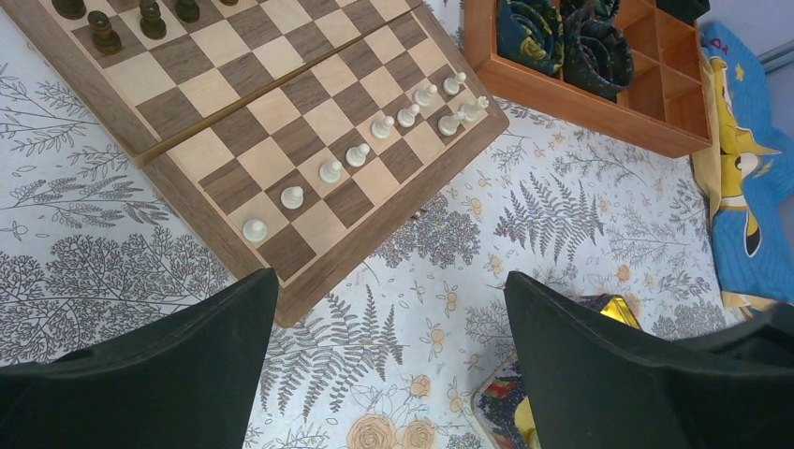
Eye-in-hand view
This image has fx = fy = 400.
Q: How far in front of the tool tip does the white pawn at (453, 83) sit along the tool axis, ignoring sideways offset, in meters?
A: Roughly 0.26 m ahead of the tips.
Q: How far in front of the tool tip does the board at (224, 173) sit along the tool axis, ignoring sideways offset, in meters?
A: Roughly 0.13 m ahead of the tips.
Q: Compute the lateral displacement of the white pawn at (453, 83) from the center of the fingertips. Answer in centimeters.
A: 5 cm right to line up with the white pawn at (453, 83).
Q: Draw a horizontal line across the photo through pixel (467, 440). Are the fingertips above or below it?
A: The fingertips appear above pixel (467, 440) in the photo.
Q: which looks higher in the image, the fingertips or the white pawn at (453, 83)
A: In the image, the white pawn at (453, 83) appears higher than the fingertips.
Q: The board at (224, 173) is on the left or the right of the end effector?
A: left
